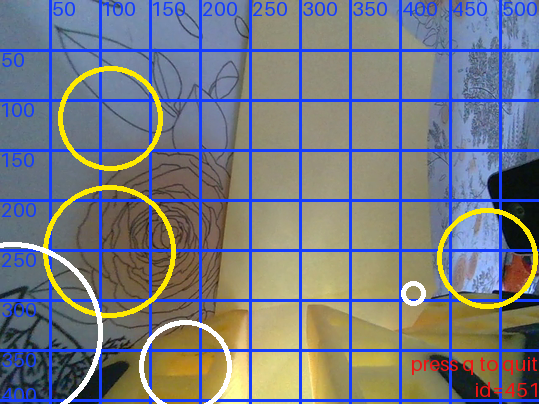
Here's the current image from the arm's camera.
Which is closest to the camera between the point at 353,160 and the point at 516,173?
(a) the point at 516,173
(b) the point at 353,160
b
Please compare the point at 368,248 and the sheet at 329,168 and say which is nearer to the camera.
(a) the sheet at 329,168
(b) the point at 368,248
a
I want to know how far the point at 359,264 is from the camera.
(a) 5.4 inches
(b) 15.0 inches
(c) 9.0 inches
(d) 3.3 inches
a
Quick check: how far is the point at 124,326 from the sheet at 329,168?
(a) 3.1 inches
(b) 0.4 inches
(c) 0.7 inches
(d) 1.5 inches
a
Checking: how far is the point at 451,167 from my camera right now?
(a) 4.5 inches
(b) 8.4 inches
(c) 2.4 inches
b
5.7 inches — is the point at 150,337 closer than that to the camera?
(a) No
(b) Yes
b
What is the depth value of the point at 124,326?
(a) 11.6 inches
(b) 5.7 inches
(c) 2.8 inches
c
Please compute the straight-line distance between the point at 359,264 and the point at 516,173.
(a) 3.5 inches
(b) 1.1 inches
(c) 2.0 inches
a
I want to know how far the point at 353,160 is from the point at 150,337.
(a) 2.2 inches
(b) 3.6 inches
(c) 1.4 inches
b
